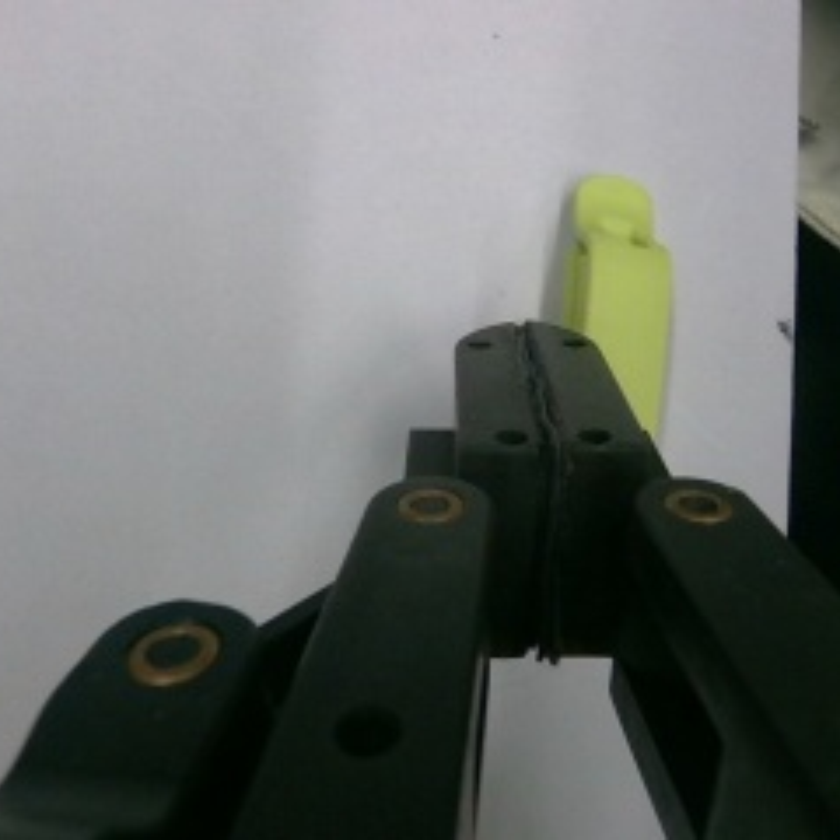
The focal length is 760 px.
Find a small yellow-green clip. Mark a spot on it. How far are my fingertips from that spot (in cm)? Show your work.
Where the fingertips would meet: pixel (533, 434), depth ≈ 11.2 cm
Small yellow-green clip: pixel (617, 295), depth ≈ 11.3 cm
Forward = object depth − fingertip depth = 11.3 − 11.2 = 0.1 cm
Right of the fingertips ≈ 1.3 cm
Down from the fingertips ≈ -2.0 cm
Total distance = √(forward² + right² + down²) = √(0.1² + 1.3² + (-2.0)²) = 2.4 cm
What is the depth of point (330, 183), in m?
0.12
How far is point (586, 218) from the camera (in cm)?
11.7
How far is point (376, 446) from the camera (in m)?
0.11
